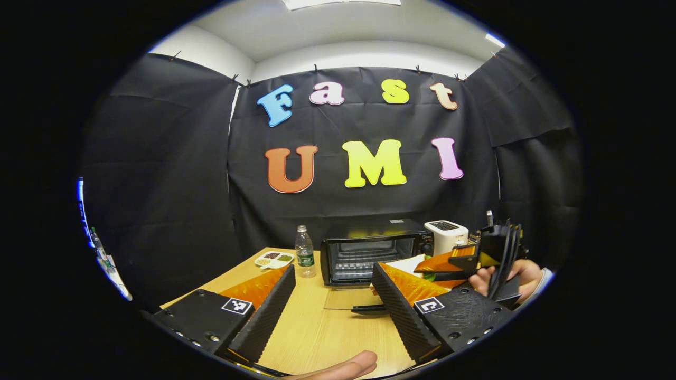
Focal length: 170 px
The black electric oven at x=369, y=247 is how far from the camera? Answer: 62.9 cm
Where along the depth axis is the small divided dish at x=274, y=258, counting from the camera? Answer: 61.8 cm
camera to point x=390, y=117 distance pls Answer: 87.0 cm
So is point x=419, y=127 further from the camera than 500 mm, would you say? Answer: Yes
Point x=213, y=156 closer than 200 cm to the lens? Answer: Yes
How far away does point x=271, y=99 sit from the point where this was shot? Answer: 87.8 cm
